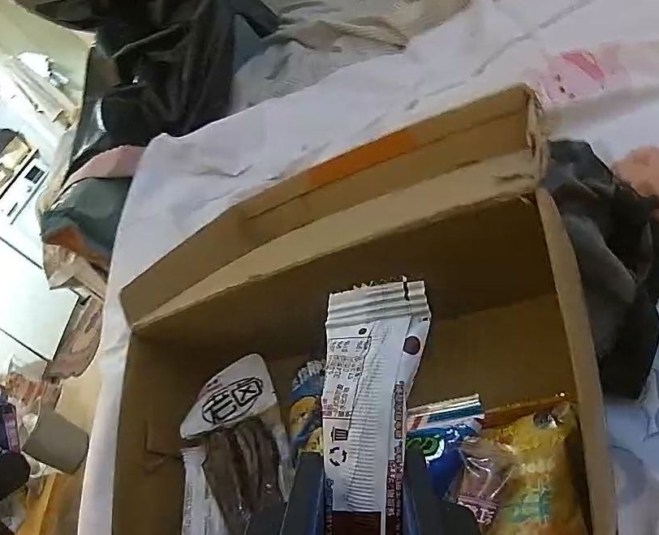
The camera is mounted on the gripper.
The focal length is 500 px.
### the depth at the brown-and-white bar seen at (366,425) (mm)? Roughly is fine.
around 121 mm

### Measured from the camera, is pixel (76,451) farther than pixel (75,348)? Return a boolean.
false

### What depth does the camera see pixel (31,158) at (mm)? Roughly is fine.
around 2676 mm

